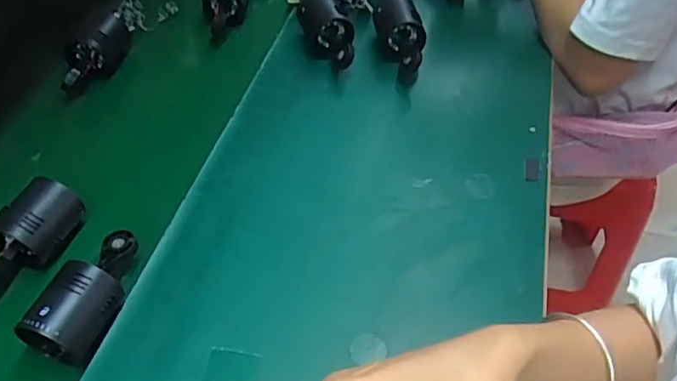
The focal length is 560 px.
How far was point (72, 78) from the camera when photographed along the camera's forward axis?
2.188 feet

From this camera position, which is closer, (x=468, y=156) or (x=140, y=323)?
(x=140, y=323)

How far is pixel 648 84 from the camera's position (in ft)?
2.529

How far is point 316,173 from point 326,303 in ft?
0.512

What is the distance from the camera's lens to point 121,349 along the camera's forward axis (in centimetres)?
44.7

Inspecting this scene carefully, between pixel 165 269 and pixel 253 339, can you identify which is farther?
pixel 165 269

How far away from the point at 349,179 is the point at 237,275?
15.5 cm

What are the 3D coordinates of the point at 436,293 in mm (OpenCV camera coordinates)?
(85, 90, 486)

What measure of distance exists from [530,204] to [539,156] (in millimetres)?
70

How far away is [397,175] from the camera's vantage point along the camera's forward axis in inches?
22.64

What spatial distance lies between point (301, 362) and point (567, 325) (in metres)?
0.205

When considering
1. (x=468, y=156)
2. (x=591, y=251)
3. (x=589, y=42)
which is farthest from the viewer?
(x=591, y=251)

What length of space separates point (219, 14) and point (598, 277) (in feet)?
2.828

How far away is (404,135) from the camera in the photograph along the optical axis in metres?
0.617

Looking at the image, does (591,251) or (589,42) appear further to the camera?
(591,251)

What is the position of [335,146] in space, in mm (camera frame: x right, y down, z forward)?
(-3, -47, 605)

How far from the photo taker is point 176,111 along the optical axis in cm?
96.3

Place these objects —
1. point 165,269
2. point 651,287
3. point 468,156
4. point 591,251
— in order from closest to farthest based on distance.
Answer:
point 651,287 → point 165,269 → point 468,156 → point 591,251

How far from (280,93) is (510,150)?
267 millimetres

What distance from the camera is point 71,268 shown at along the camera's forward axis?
44.7 cm

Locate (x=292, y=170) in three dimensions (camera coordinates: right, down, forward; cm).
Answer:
(-4.8, -2.1, 58.3)

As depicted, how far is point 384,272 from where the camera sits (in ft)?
1.623

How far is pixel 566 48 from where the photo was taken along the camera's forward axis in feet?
2.319
